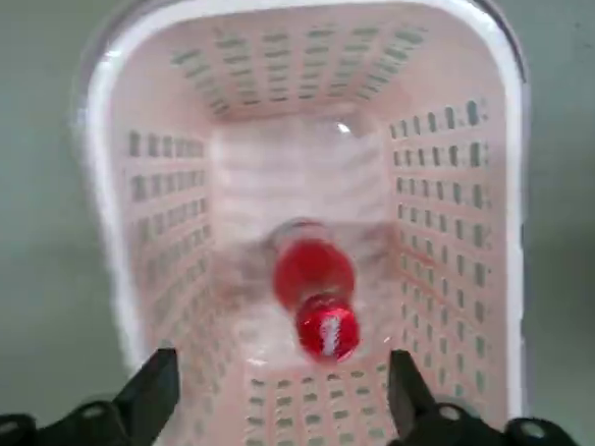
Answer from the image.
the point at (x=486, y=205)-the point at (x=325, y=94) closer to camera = the point at (x=486, y=205)
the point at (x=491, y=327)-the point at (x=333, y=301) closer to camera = the point at (x=333, y=301)
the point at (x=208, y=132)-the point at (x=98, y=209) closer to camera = the point at (x=98, y=209)
